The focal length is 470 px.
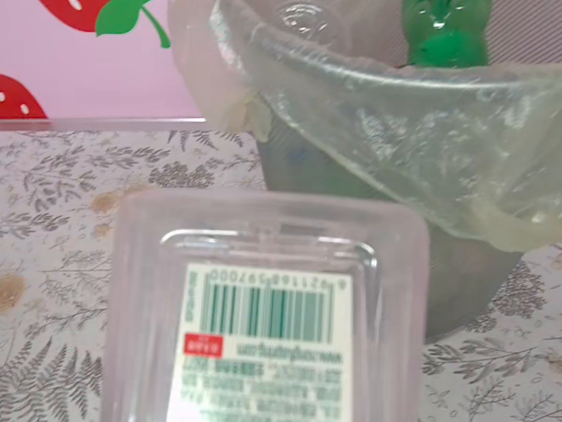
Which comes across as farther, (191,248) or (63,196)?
(63,196)

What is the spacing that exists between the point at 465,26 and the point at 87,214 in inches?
16.65

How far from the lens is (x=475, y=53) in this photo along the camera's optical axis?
0.375 metres

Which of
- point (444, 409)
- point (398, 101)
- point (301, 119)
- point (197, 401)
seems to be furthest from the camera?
point (444, 409)

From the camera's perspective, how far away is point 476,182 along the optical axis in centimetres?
20.6

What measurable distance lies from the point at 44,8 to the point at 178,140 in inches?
8.24

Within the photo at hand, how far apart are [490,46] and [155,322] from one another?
408mm

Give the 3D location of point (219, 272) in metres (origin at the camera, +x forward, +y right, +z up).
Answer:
(0.076, -0.010, -0.010)

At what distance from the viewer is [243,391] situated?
7.0 centimetres

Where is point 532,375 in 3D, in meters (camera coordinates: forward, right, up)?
(0.407, 0.211, -0.131)

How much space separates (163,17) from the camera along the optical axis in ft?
1.842

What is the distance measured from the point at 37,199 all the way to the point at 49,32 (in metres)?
0.192

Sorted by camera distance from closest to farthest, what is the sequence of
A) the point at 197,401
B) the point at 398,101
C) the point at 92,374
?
the point at 197,401 < the point at 398,101 < the point at 92,374

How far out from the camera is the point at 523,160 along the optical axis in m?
0.208

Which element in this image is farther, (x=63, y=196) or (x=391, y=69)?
(x=63, y=196)

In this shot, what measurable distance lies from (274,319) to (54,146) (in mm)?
635

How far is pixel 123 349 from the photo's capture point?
0.074 m

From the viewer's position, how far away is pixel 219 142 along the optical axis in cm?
60.4

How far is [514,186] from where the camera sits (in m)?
0.219

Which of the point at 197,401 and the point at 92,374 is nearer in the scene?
the point at 197,401

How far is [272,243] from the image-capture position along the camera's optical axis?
0.253 feet

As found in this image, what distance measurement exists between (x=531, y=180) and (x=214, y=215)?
0.612 feet

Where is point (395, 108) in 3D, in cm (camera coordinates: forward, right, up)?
(20.2, 4.6, 3.8)
